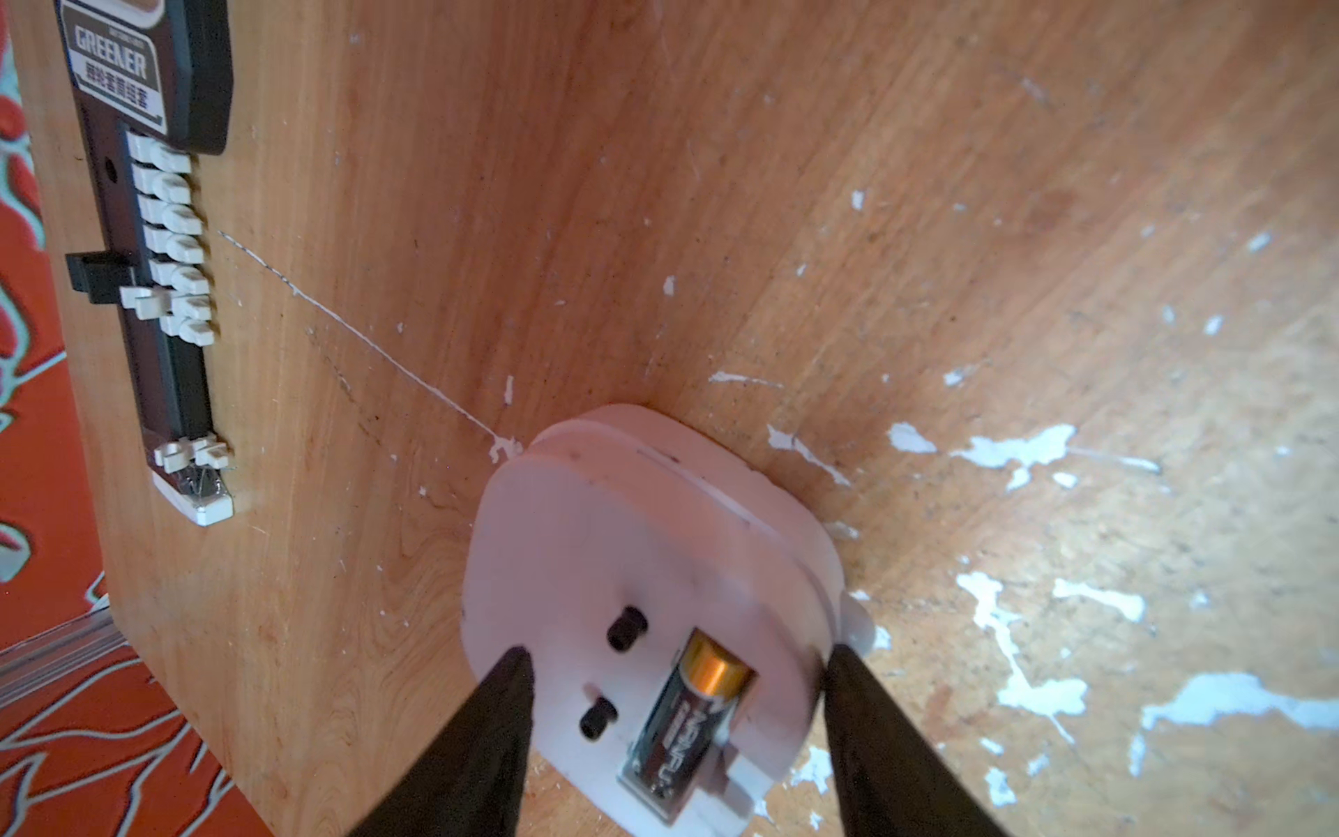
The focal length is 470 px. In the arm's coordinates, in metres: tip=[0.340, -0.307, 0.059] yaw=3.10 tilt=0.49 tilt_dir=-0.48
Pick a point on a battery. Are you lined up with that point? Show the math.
Battery: at (676, 739)
Going straight down, the gripper lands at: (680, 665)
Gap right in the image ≈ 0.000 m
Gap up in the image ≈ -0.017 m
Image right, in the arm's axes = (cos(yaw), sin(yaw)) = (cos(3.10), sin(3.10)) = (-0.999, 0.042)
Image up, in the arm's axes = (-sin(yaw), cos(yaw)) = (-0.042, -0.999)
Move = gap right · image right + gap up · image up = 0.000 · (-0.999, 0.042) + (-0.017) · (-0.042, -0.999) = (0.001, 0.017) m
New position = tip + move = (0.340, -0.307) + (0.001, 0.017) = (0.341, -0.290) m
Distance to move = √(0.001² + 0.017²) = 0.017 m
Lined up (within 0.02 m)? 0.017 < 0.02, so yes
